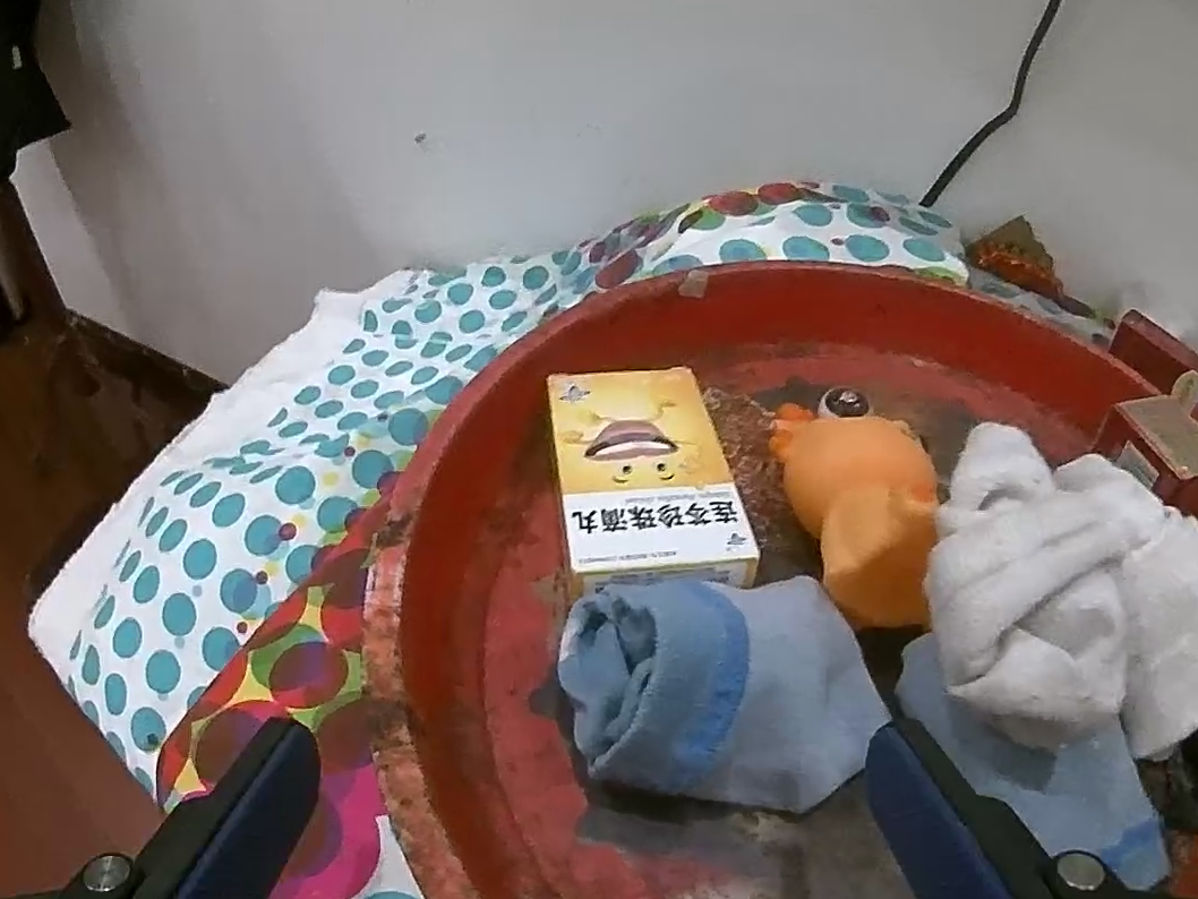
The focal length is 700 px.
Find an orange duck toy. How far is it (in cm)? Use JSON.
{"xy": [869, 520], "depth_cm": 17.1}
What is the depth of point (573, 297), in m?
0.509
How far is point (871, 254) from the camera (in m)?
0.327
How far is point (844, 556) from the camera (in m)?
0.173
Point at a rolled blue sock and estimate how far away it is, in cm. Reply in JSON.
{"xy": [687, 690], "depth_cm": 13.8}
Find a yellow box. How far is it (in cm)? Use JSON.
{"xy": [648, 469], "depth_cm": 20.2}
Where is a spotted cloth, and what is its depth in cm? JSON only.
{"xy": [234, 508], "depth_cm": 37.3}
